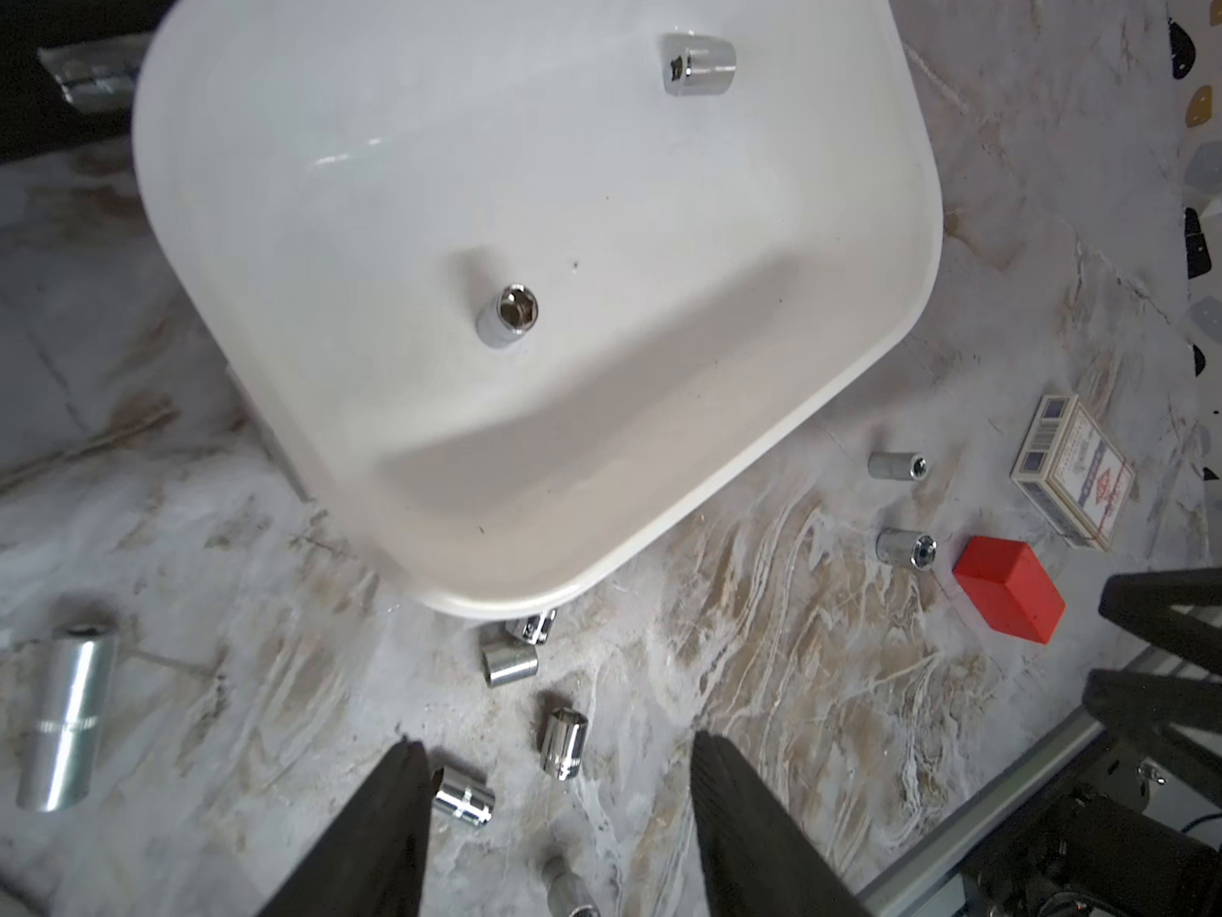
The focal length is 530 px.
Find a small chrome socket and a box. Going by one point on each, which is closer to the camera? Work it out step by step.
Small chrome socket: at (907, 548), depth ≈ 27.7 cm
Box: at (1073, 473), depth ≈ 32.9 cm
Depths: 27.7 < 32.9
Answer: small chrome socket
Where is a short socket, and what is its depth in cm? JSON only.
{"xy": [564, 736], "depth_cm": 21.0}
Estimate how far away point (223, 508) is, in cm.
17.6
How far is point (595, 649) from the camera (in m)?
0.230
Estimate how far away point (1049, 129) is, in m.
0.335
